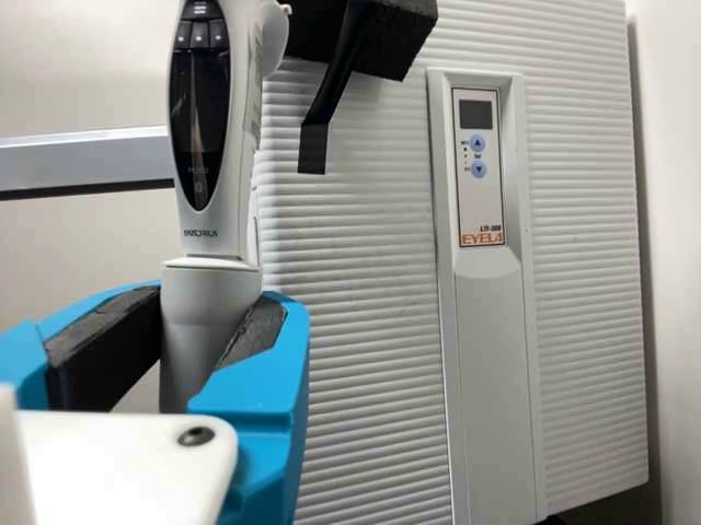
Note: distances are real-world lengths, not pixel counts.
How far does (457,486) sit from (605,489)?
145 mm

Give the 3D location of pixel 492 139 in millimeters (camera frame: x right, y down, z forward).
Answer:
(112, -98, 379)

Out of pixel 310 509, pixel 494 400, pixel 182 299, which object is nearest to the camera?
pixel 182 299

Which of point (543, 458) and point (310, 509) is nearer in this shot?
point (310, 509)

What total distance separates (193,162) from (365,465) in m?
0.28

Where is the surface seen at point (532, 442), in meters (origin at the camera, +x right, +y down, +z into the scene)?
(0.147, 0.144, 0.388)

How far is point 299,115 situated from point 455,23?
0.15 metres

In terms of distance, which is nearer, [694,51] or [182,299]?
[182,299]

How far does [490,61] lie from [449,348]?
227 millimetres

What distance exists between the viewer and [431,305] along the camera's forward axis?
36.1cm

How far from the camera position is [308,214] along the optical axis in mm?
328

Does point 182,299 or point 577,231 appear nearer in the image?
point 182,299

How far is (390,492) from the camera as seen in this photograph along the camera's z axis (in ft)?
1.14

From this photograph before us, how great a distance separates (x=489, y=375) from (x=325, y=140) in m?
0.22

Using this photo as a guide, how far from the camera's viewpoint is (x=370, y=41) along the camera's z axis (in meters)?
0.30

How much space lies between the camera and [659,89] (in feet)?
1.36

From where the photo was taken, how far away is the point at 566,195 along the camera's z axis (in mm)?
397

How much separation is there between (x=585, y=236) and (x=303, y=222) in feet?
0.79

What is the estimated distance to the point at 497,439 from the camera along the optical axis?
379mm

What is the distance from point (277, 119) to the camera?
321 mm

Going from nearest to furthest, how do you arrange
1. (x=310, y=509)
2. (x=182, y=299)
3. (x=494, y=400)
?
(x=182, y=299) → (x=310, y=509) → (x=494, y=400)

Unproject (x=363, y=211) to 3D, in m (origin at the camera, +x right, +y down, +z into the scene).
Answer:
(0.009, -0.037, 0.343)

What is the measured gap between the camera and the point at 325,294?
1.089 feet
